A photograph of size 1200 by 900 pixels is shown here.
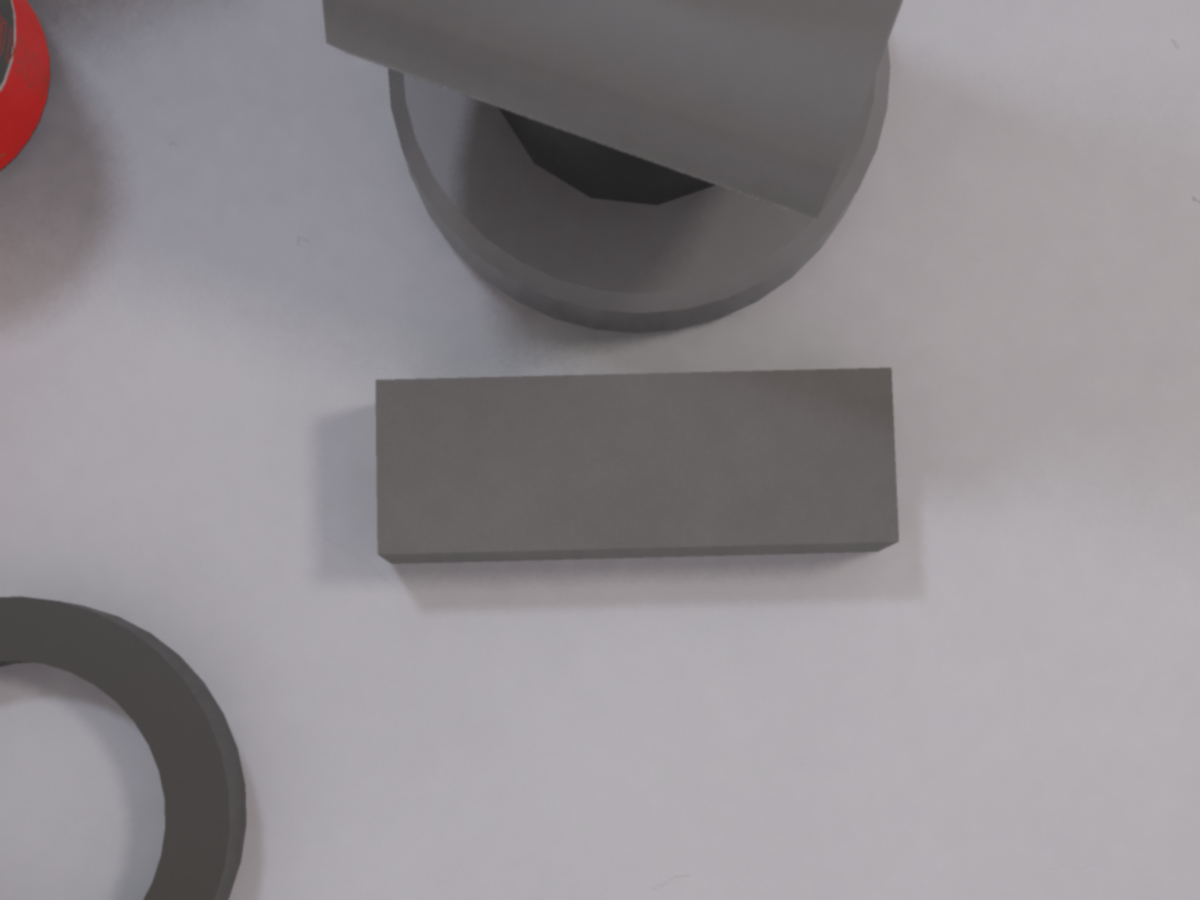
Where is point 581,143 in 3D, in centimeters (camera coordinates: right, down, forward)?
(-0.4, -6.7, 44.2)

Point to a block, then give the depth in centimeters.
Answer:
[635,465], 47.8 centimeters

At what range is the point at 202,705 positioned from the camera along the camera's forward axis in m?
0.483

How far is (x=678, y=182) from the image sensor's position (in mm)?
469

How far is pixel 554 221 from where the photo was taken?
484 millimetres

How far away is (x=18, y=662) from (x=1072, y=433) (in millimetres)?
271

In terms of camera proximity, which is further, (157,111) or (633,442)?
(157,111)

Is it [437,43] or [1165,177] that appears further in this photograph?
[1165,177]

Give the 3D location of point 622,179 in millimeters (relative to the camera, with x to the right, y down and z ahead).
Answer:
(5, -62, 464)

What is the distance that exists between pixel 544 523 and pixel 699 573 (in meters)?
0.053

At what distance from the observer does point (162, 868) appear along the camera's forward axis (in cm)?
47.6

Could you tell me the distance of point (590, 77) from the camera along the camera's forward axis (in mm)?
370

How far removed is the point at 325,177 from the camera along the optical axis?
521 mm

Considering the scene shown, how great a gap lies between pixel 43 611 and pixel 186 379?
0.232 ft

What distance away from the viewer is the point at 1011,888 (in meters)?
0.501

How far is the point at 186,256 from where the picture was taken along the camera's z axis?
20.40 inches

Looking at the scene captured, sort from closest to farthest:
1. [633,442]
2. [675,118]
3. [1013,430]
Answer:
1. [675,118]
2. [633,442]
3. [1013,430]
